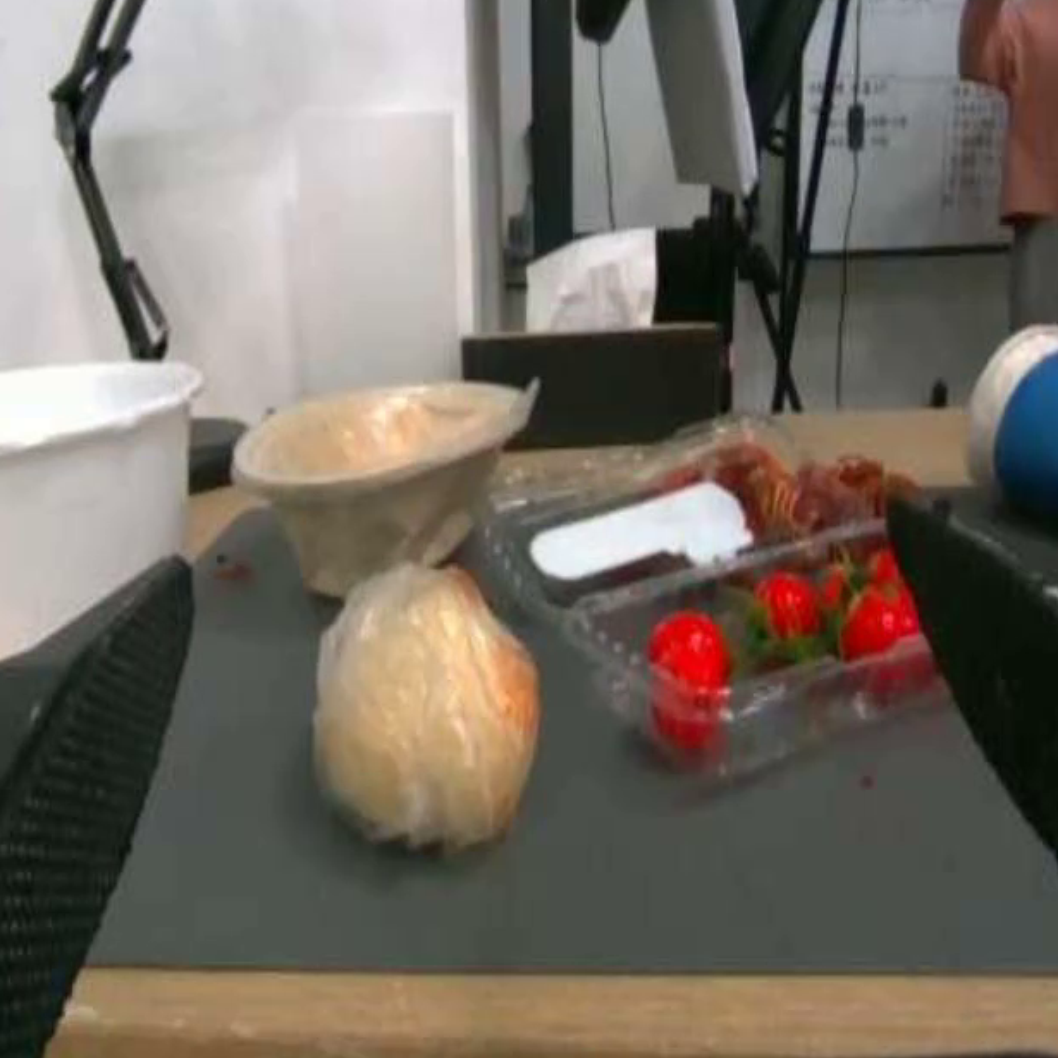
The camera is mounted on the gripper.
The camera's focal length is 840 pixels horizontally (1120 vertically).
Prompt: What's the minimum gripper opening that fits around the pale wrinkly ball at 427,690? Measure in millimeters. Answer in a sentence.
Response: The span of the pale wrinkly ball at 427,690 from edge to edge is 73 mm.

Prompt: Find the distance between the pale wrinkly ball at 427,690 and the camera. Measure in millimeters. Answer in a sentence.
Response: The camera is separated from the pale wrinkly ball at 427,690 by 264 mm.

